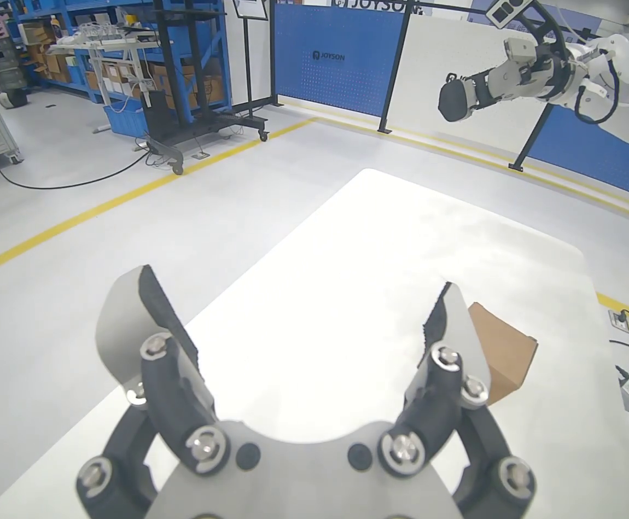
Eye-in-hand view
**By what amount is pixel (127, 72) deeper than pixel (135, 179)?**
Around 0.65 meters.

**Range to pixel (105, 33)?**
Around 1.61 meters.

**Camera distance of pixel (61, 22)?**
Around 2.41 meters.

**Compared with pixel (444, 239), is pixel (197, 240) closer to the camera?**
Nope.

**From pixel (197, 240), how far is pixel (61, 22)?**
Around 3.26 meters.

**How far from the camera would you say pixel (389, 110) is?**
Around 3.00 meters.

